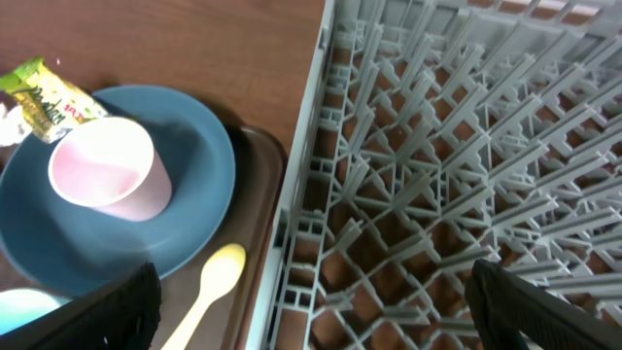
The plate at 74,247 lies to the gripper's left.
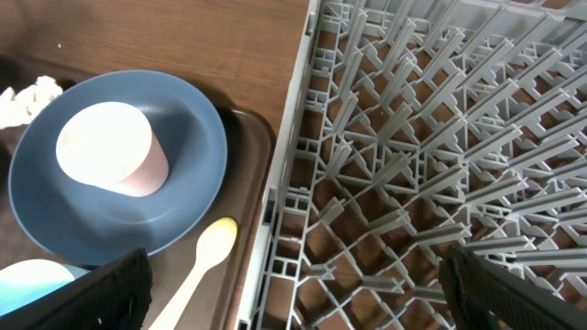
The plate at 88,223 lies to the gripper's left.
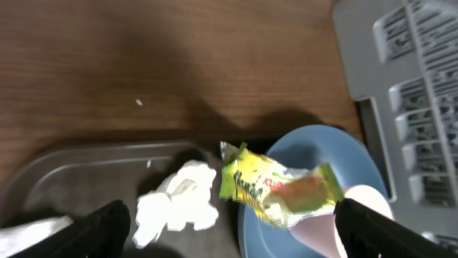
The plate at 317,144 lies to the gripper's right.
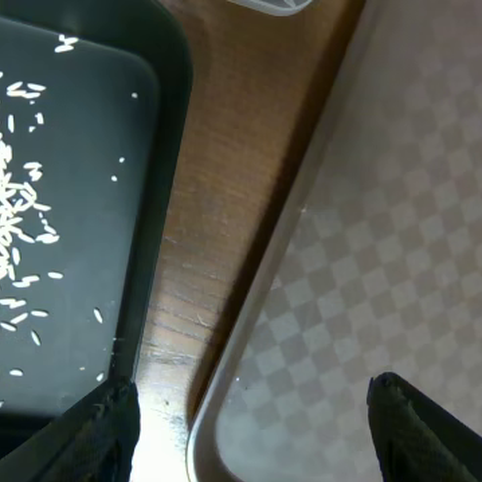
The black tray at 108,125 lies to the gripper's left.
